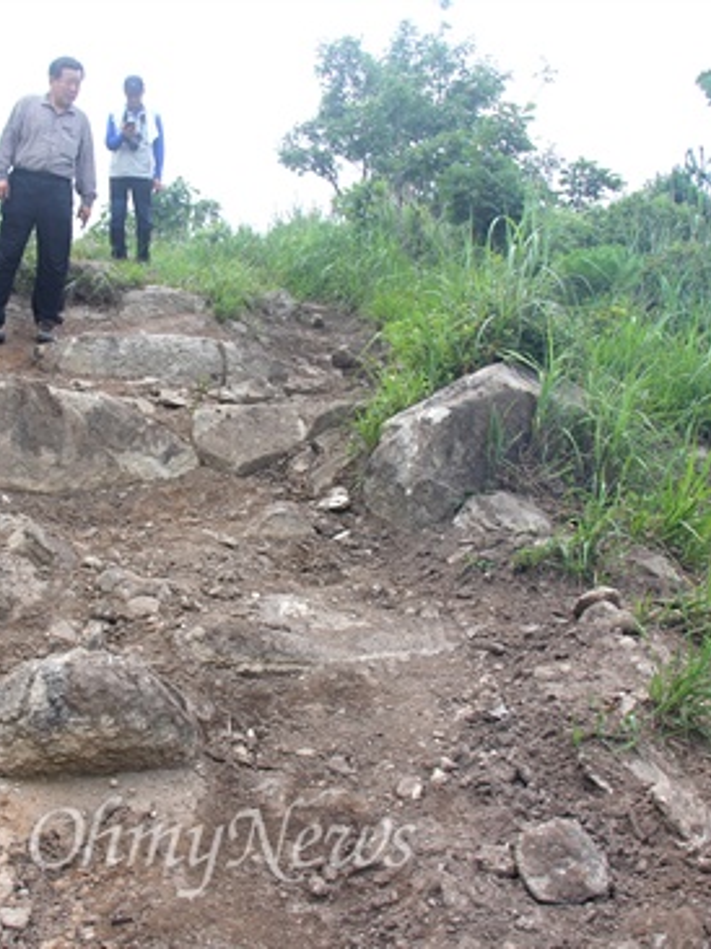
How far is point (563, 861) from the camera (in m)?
2.33
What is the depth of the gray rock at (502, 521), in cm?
373.4
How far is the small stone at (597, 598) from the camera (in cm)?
320.8
